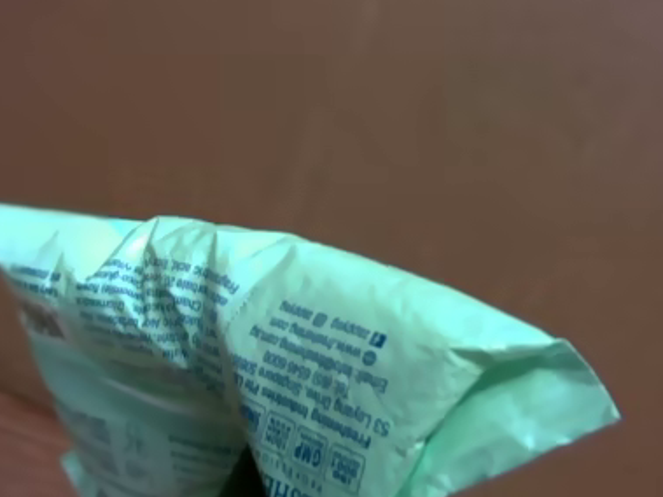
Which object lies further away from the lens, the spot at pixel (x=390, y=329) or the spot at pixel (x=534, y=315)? The spot at pixel (x=534, y=315)
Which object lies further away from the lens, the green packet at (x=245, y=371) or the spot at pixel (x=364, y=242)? The spot at pixel (x=364, y=242)
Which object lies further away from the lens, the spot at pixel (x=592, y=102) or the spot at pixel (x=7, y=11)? The spot at pixel (x=7, y=11)
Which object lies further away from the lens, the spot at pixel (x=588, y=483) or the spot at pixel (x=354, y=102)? The spot at pixel (x=588, y=483)
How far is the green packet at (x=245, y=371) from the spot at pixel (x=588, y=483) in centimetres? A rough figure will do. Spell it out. Forty-one centimetres
